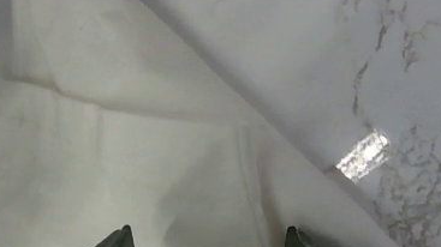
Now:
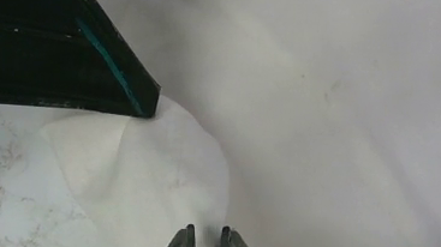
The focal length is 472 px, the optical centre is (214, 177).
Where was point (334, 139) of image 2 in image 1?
out of view
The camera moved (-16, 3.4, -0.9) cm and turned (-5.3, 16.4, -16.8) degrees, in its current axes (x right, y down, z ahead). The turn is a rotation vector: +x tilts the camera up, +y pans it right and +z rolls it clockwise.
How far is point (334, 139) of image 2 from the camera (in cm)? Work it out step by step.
Match in image 1: out of view, so can't triangulate
Depth ≈ 19.9 cm
